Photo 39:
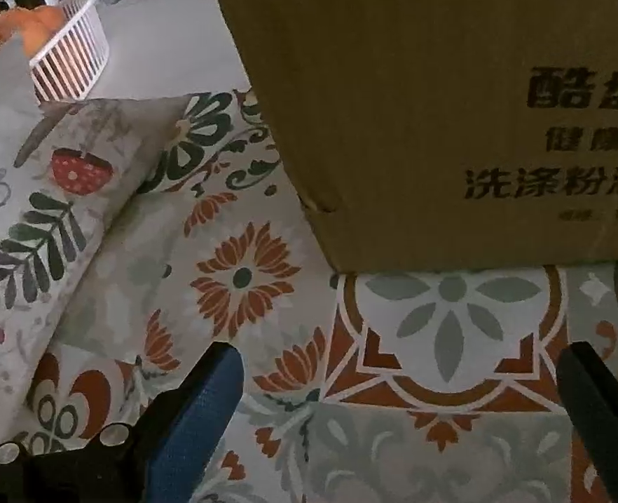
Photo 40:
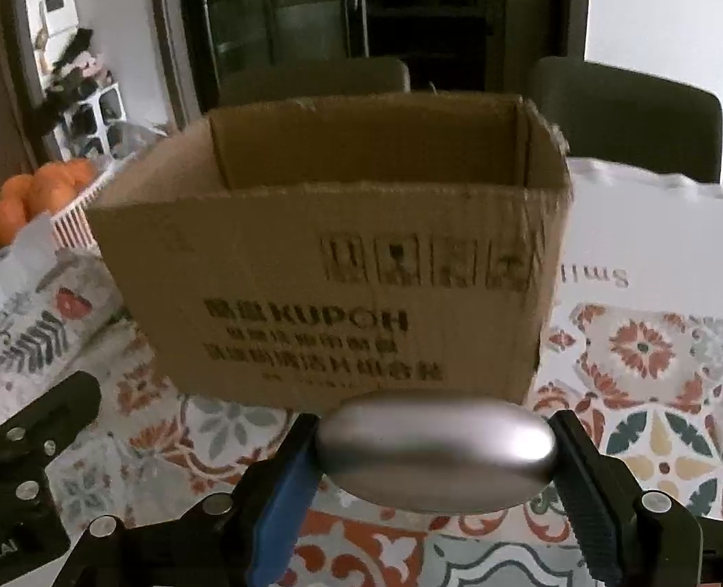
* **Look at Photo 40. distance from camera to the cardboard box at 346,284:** 6.9 inches.
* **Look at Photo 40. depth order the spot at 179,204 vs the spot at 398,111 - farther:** The spot at 398,111.
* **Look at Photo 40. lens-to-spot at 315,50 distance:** 54.3 inches.
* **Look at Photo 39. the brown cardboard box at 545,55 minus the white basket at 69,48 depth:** -9.8 inches.
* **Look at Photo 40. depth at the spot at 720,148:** 20.0 inches.
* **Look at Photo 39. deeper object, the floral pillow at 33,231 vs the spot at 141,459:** The floral pillow at 33,231.
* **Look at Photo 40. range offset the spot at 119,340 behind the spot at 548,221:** 8.1 inches.
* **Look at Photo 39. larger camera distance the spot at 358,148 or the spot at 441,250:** The spot at 441,250.
